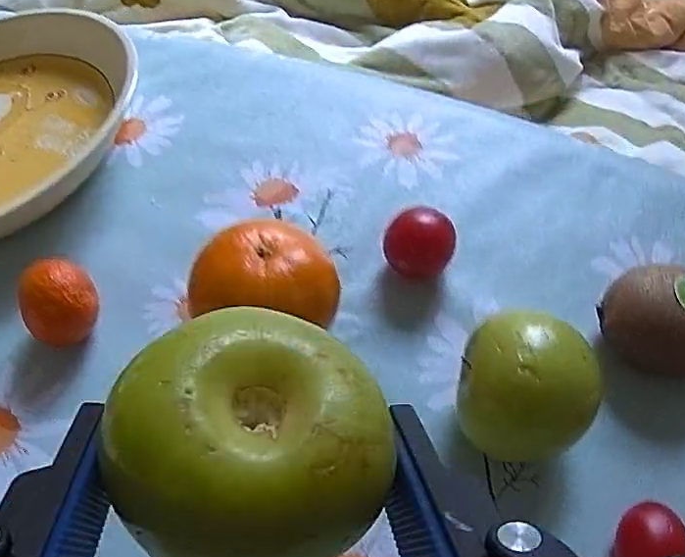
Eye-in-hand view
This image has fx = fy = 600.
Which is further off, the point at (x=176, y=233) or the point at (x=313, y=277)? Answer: point at (x=176, y=233)
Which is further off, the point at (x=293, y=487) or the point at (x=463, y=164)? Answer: point at (x=463, y=164)
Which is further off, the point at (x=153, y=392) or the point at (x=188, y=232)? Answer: point at (x=188, y=232)
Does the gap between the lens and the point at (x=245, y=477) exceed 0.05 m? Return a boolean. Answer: True
